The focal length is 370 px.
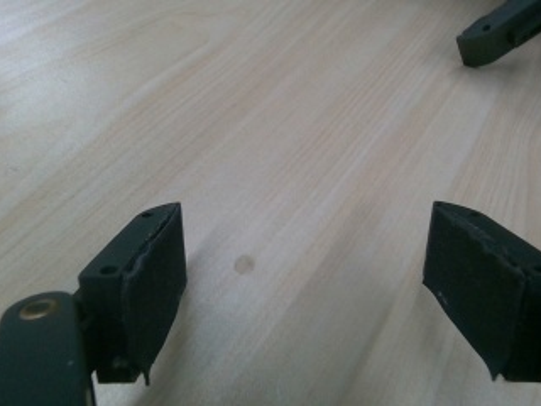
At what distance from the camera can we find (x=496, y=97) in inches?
6.76

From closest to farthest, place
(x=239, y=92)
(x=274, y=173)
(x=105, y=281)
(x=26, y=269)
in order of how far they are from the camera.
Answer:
(x=105, y=281)
(x=26, y=269)
(x=274, y=173)
(x=239, y=92)

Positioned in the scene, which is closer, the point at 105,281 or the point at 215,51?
the point at 105,281

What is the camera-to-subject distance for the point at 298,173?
0.446 feet

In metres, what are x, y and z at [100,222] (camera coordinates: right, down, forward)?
(-0.054, 0.006, 0.117)

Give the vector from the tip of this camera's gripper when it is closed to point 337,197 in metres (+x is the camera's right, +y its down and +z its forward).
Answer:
(0.014, -0.010, 0.019)

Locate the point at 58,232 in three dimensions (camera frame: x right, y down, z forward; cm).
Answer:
(-6.6, 0.9, 11.4)

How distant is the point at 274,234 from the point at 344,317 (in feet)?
0.111

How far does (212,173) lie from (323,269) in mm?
52

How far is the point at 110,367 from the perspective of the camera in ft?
0.211

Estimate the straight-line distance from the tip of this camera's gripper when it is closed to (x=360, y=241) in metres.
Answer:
0.024

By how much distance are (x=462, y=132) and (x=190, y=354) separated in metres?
0.139

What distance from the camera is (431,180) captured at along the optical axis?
141 mm

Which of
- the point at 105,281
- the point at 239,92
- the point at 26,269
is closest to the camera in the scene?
the point at 105,281

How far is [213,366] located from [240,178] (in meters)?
0.063

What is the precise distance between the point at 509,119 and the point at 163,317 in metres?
0.168

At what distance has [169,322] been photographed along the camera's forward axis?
0.305 ft

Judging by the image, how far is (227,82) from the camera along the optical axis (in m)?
0.157

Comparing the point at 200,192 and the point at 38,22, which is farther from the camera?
the point at 38,22

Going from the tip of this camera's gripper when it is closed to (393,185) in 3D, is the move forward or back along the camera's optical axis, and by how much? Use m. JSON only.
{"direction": "forward", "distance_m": 0.024}

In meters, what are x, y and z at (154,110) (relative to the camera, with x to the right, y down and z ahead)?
(-0.046, -0.036, 0.144)

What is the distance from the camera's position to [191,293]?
0.356 feet

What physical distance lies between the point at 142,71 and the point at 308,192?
8.8cm

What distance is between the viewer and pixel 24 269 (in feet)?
0.350

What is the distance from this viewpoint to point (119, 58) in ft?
0.518

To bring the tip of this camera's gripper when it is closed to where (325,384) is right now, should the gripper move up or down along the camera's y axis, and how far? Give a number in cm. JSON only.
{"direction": "down", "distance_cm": 4.2}
